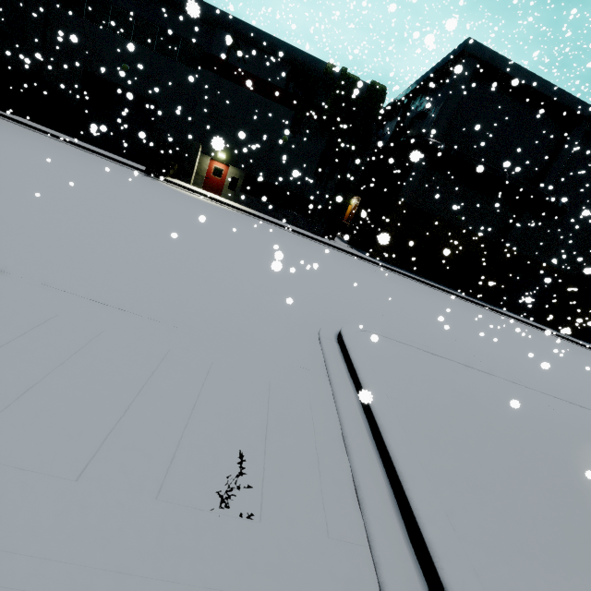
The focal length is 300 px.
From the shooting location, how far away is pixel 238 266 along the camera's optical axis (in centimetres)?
859

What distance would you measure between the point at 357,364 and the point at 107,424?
3559 millimetres

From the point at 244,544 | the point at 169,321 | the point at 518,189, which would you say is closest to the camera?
the point at 244,544

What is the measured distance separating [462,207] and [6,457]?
28211 mm

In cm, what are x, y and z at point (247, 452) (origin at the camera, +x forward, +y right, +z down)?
(290, -47, 154)

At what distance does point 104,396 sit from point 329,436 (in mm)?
2459

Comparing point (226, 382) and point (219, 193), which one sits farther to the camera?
point (219, 193)

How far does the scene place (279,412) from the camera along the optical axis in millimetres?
3602

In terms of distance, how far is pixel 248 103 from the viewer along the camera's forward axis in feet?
68.1

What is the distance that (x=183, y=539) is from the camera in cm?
205

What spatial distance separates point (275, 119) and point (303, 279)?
16428mm

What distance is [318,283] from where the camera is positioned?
10.3 metres

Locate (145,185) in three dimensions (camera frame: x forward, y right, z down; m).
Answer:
(15.83, -8.04, -5.91)

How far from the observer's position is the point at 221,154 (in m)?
21.6

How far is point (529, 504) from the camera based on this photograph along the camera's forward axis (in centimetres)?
337

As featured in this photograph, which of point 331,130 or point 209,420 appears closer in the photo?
point 209,420

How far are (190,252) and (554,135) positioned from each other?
29.0 m

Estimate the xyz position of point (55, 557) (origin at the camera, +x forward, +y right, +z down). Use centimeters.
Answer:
(175, -142, 155)

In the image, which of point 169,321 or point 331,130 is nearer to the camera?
point 169,321

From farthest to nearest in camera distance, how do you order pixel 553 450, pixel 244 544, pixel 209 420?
pixel 553 450 > pixel 209 420 > pixel 244 544

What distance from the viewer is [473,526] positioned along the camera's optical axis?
2.77m

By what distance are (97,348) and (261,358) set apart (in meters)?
2.13

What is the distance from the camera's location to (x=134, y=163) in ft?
68.5
